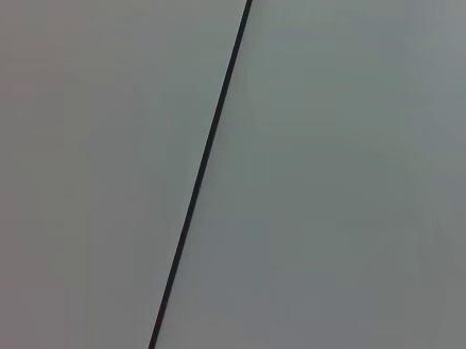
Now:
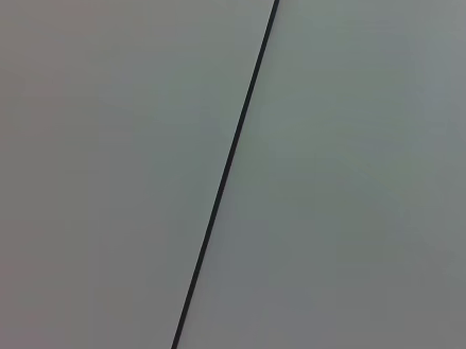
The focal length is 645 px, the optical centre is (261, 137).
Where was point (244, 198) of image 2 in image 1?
[235, 168]
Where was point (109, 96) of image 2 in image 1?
[62, 39]
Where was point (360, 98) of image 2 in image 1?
[375, 42]
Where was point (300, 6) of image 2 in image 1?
out of view
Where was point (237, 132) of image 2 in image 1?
[224, 85]
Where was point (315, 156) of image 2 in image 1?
[322, 115]
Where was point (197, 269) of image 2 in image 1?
[178, 256]
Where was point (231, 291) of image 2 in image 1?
[221, 282]
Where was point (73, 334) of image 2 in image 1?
[21, 341]
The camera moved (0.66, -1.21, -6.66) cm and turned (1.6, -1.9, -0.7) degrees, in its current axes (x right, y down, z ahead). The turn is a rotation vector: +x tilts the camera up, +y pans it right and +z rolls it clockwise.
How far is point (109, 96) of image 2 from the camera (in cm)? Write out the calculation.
In image 1: (62, 39)
Lens distortion: small
With the camera's turn undone = (62, 39) rotated by (-1.6, 1.9, 0.7) degrees = (87, 56)
Parallax in y = 56 - 96 = -40 px
Pixels from centre = 56 - 137 = -81 px
Depth = (focal length * move down - pixels from centre * move ahead) / parallax = (645 * (-1.21) - (-81) * (-6.66)) / (-40) = (-780.45 - 539.46) / (-40) = -1319.91 / (-40) = 33.0 cm
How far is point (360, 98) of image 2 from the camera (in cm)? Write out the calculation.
In image 1: (375, 42)
Lens distortion: small
With the camera's turn undone = (375, 42) rotated by (-1.6, 1.9, 0.7) degrees = (398, 61)
Parallax in x = 398 - 360 = 38 px
Pixels from centre = 398 - 261 = 137 px
Depth = (focal length * move right - pixels from centre * move ahead) / parallax = (645 * 0.66 - 137 * (-6.66)) / 38 = (425.7 - (-912.42)) / 38 = 1338.12 / 38 = 35.2 cm
